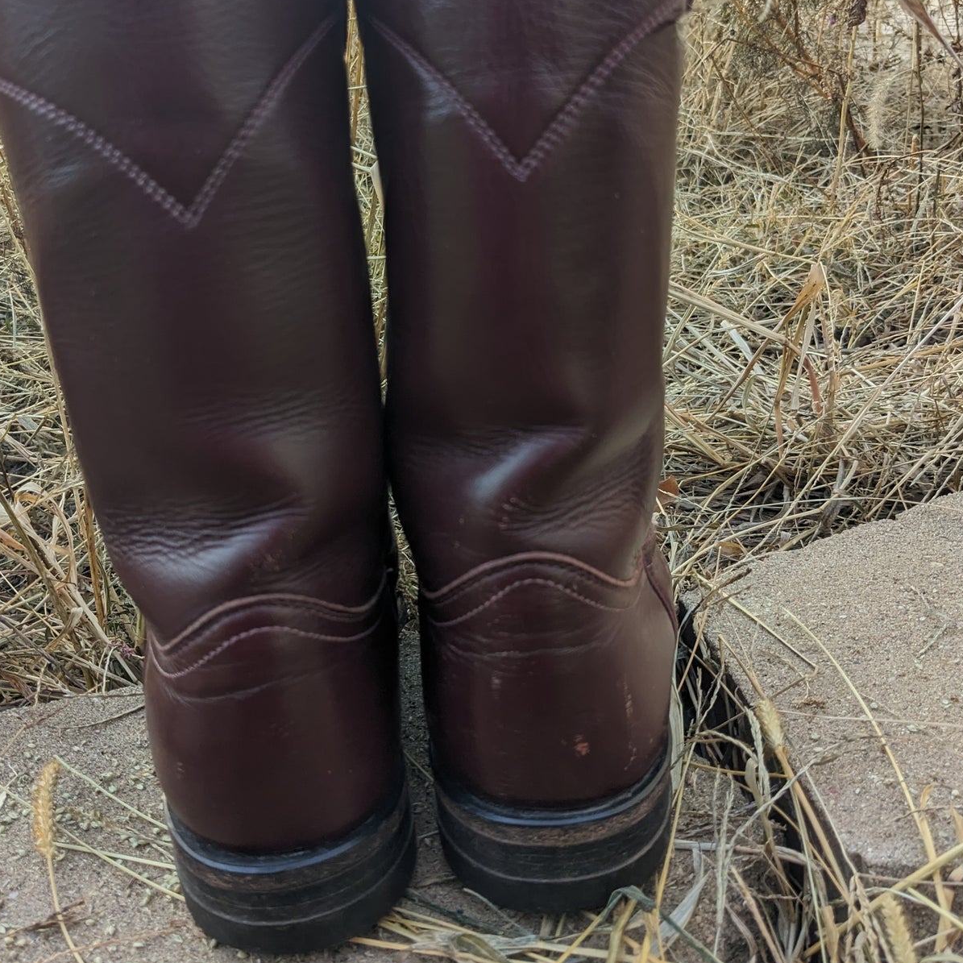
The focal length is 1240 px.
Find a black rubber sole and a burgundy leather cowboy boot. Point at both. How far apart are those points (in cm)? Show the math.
Black rubber sole: pixel (298, 883), depth ≈ 36.9 cm
Burgundy leather cowboy boot: pixel (213, 343), depth ≈ 33.9 cm
Difference in the image plane ≈ 16.1 cm
Depth difference = 36.9 - 33.9 = 3.0 cm
Total distance = sqrt(difference in the image plane^2 + depth difference^2) = sqrt(16.1^2 + 3.0^2) = 16.4 cm
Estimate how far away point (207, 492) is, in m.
0.352
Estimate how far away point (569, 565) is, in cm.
36.4
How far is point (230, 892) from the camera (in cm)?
37.1
